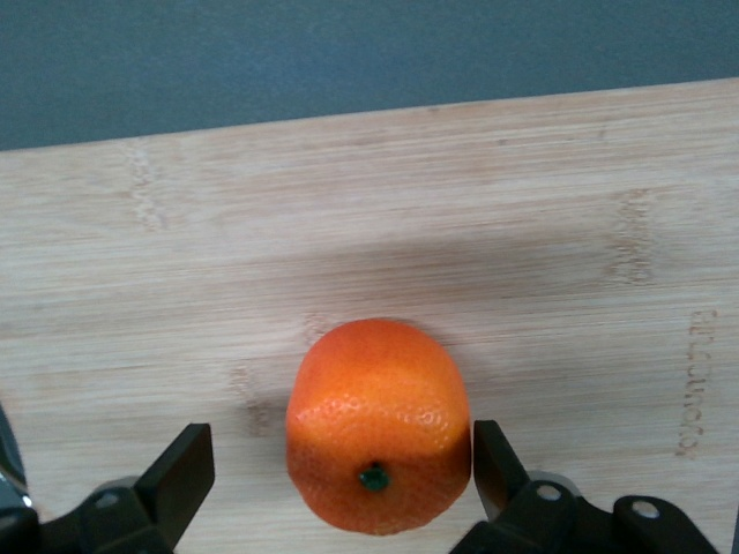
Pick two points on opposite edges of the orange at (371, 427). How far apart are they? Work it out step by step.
True span ~ 6.0 cm
Edge pixels: (285, 427), (470, 427)
Span in pixels = 470 - 285 = 185 px
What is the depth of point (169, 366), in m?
0.189
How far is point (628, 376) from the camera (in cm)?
18.4
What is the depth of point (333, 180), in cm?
16.6
